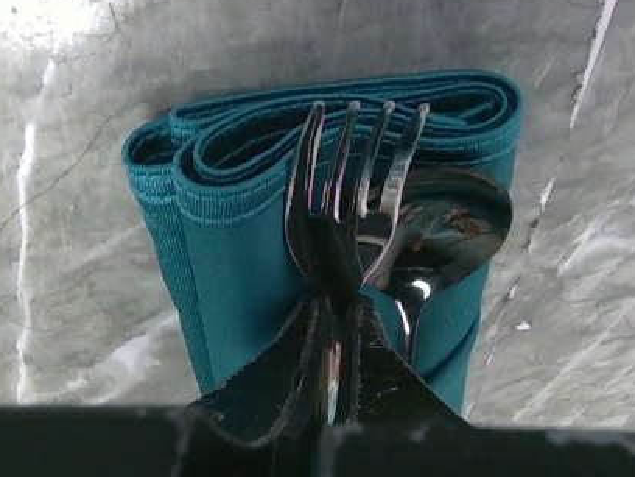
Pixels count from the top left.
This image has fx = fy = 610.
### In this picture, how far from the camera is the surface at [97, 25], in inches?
4.5 in

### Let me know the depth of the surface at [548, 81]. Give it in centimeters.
13.6 cm

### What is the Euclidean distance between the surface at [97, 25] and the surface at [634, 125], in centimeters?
12.6 cm

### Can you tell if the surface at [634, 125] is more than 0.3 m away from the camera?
no

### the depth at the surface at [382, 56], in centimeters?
12.6 cm

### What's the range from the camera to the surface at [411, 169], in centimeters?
12.3 cm

